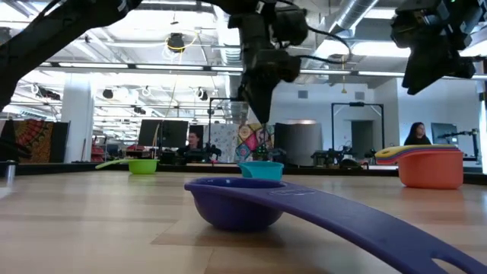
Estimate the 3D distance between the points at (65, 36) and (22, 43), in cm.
5.9
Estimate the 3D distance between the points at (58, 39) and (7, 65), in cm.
8.1
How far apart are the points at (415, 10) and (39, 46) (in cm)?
55.5
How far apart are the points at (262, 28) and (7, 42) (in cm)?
40.9
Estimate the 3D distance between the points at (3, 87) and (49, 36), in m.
0.106
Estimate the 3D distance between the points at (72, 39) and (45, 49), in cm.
4.7
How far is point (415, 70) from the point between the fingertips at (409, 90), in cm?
3.3
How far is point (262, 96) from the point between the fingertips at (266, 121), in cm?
4.7
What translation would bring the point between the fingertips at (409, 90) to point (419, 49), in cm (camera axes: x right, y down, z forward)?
0.5, -6.0, -1.6
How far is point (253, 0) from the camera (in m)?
0.463
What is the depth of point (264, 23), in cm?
47.5
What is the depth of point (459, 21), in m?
0.351
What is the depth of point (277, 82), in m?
0.449
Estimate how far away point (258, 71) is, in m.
0.443
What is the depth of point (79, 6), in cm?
40.2
